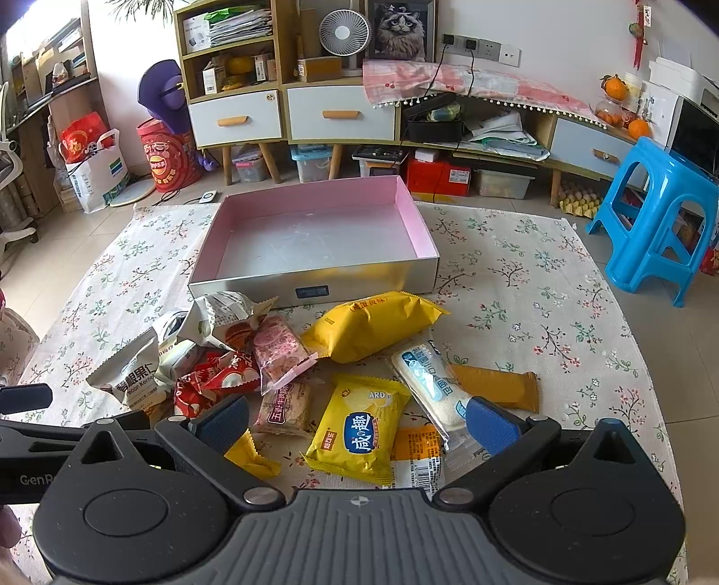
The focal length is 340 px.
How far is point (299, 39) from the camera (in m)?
0.842
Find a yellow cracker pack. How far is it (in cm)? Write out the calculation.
Position in the image: (359, 432)
Edges: (321, 419), (395, 434)
Size in pixels = √((395 - 321)² + (434 - 419)²) = 76 px
True size ≈ 5.2 cm
Distance from the camera = focal length × true size / size in pixels = 340 × 5.2 / 76 = 23.3 cm
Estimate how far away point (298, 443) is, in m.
0.236
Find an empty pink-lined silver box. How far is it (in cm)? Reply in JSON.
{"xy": [314, 238], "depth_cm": 40.9}
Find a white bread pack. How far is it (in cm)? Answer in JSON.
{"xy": [427, 383], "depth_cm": 24.2}
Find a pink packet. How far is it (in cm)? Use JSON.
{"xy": [279, 351], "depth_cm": 24.4}
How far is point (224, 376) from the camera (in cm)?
24.0
